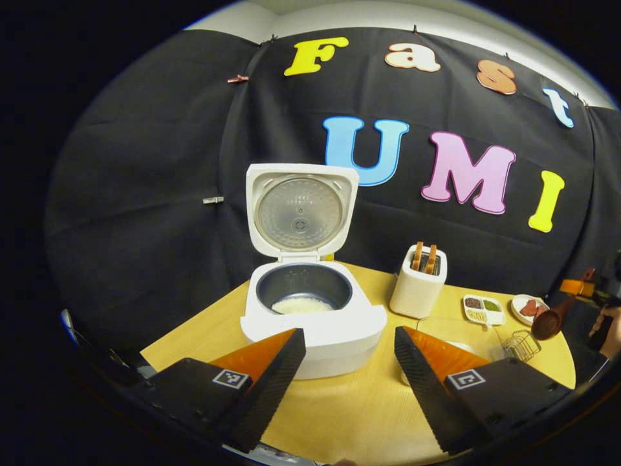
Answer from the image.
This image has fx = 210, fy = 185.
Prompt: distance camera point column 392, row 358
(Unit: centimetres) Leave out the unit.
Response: 35.0

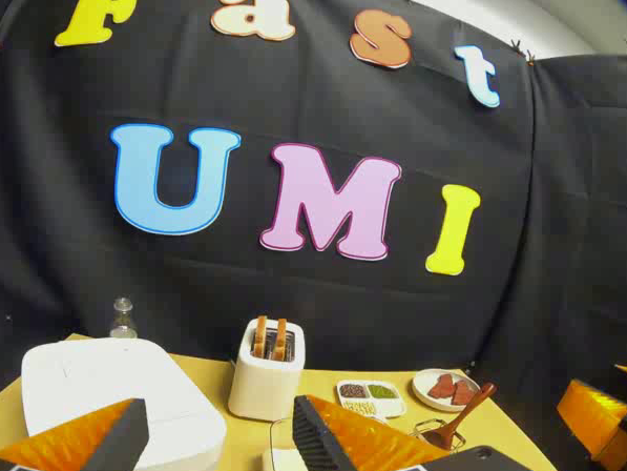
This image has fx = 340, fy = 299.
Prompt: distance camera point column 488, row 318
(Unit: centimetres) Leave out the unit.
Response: 93.2

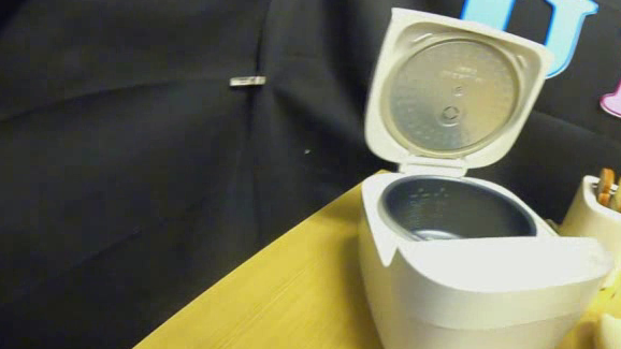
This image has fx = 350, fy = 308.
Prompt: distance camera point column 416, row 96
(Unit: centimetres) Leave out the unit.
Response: 43.0

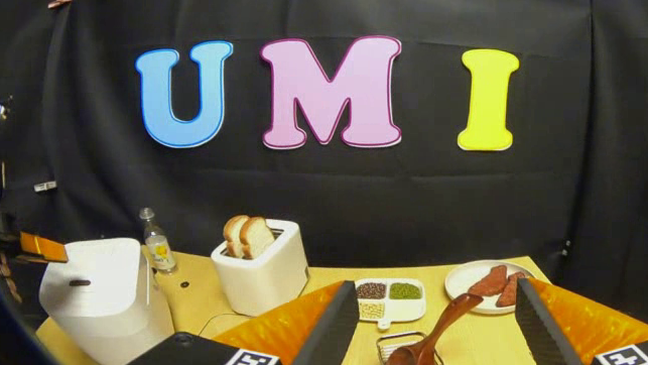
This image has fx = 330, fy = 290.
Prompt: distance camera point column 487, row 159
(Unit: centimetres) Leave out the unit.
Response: 80.1

